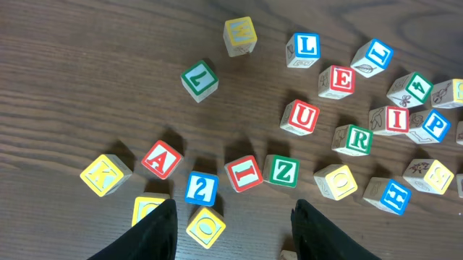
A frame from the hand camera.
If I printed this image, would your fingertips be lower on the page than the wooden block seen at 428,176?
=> Yes.
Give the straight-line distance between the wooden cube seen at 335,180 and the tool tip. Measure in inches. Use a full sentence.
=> The wooden cube seen at 335,180 sits 7.6 inches from the gripper's fingertips.
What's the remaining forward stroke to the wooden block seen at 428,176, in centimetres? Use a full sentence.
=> The axial distance from the jaws to the wooden block seen at 428,176 is 14.6 centimetres.
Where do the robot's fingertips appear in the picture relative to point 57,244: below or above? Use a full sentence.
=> The robot's fingertips appear above point 57,244 in the picture.
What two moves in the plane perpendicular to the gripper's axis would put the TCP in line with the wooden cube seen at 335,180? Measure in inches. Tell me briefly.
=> You'd move 4.4 inches to the right and 3.4 inches down.
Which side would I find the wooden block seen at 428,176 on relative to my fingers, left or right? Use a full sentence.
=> The wooden block seen at 428,176 is positioned to the gripper's right.
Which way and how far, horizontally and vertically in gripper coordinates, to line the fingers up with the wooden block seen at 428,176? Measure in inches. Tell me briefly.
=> Shift 8.9 inches to the right and 3.7 inches down.
